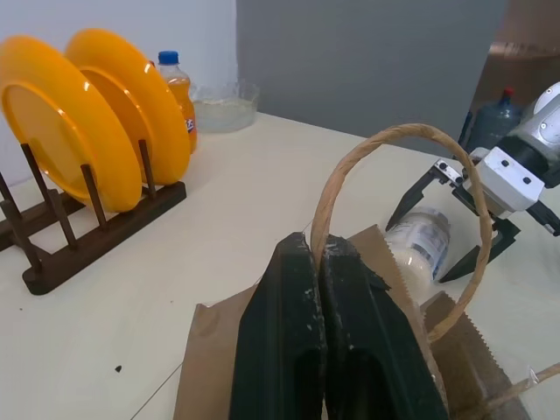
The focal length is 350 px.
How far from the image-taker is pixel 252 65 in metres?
0.789

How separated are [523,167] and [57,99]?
15.73 inches

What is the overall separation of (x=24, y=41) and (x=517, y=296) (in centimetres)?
50.0

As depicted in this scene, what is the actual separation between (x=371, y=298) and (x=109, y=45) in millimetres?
372

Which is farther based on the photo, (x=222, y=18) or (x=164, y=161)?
(x=222, y=18)

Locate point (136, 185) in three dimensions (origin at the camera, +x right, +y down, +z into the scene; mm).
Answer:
(-143, -26, 341)

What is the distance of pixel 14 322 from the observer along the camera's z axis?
0.302m

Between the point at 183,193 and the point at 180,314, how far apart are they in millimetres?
193

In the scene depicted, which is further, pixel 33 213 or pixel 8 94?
pixel 33 213

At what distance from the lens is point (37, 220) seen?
0.395 m

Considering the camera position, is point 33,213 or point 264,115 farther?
point 264,115

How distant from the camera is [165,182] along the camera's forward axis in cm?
43.1

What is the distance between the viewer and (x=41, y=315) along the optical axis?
30.9 cm

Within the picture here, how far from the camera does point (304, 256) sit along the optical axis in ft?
0.253

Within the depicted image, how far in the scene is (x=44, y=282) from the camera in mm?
321

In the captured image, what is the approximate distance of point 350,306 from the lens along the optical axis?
0.064 metres

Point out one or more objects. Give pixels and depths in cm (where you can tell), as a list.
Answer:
- brown paper bag (210, 367)
- rack (96, 233): 37.6 cm

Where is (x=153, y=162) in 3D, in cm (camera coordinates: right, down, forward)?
(-14.7, -5.7, 39.9)
